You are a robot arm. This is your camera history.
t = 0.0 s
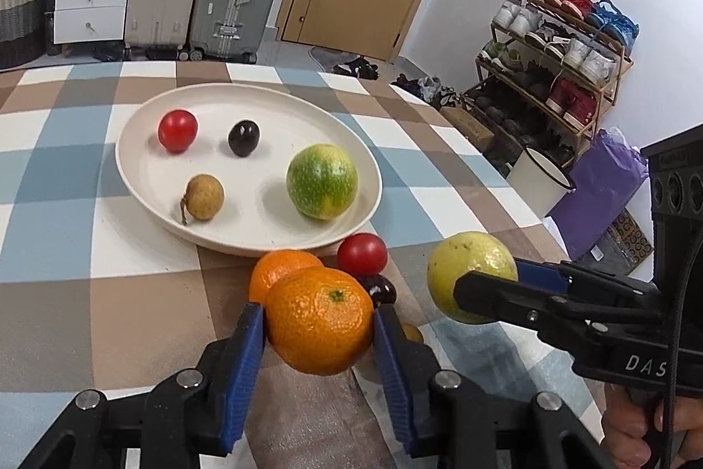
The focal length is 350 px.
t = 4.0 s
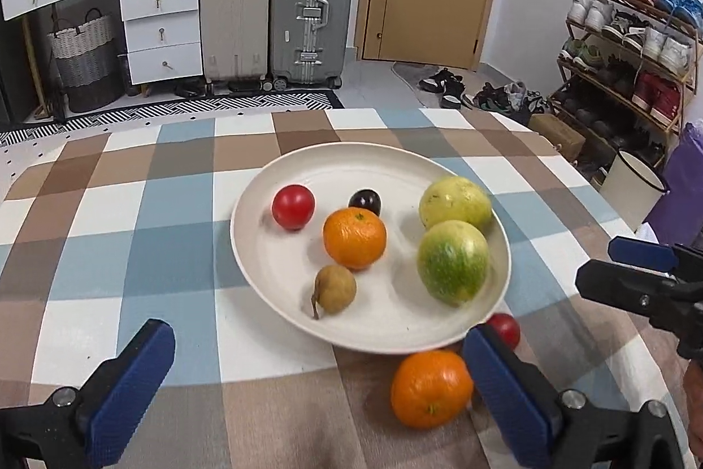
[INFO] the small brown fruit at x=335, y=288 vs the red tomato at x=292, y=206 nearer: the small brown fruit
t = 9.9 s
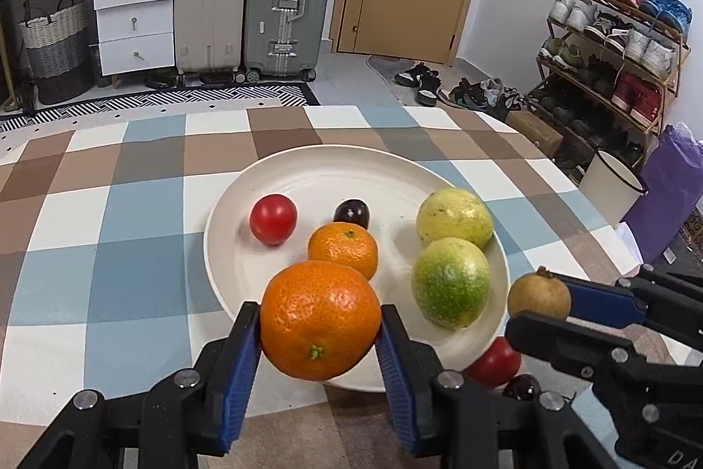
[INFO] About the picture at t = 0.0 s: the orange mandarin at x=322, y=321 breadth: 0.037 metres
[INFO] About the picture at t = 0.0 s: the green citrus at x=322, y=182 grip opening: 0.047 metres
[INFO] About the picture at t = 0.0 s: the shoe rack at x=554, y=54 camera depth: 1.084 metres
